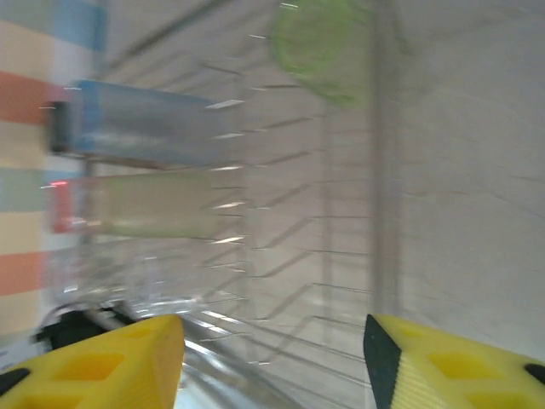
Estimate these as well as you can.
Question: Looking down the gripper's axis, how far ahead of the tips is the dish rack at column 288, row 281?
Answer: 8.6 in

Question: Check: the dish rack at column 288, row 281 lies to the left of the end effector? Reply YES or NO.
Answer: NO

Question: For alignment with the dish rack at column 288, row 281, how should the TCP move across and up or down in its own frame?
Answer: 0.7 in right / 6.3 in down

